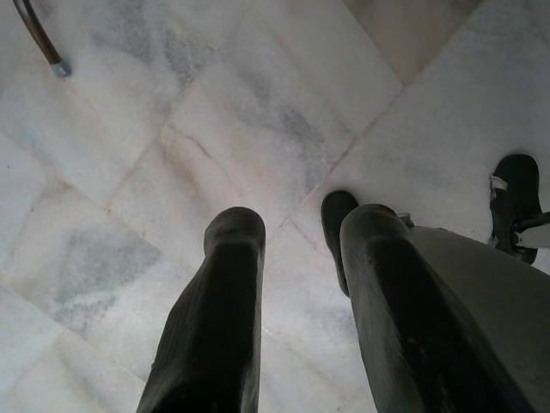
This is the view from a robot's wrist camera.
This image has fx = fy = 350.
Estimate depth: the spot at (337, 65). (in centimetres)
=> approximately 56.4 centimetres
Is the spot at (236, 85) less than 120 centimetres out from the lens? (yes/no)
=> yes
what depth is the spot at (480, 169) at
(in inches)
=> approximately 22.4 inches
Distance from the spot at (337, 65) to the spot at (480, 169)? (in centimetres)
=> approximately 28.9 centimetres
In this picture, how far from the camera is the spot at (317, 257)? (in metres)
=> approximately 0.608 metres
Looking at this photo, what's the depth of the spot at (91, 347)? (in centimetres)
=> approximately 66.2 centimetres
